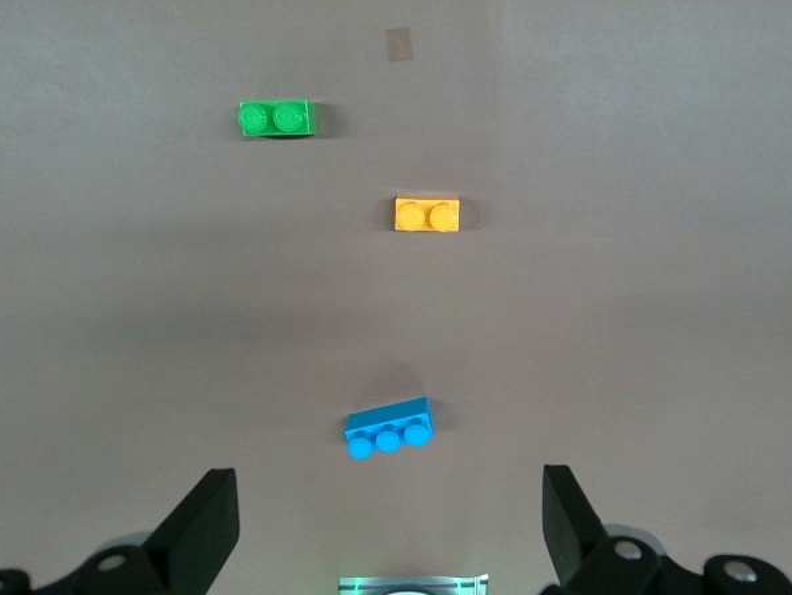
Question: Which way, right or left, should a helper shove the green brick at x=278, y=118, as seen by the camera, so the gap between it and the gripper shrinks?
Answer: right

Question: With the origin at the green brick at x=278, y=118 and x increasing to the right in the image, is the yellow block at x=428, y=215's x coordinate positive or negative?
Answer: positive

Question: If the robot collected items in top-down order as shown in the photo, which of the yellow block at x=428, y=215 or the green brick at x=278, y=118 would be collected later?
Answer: the yellow block

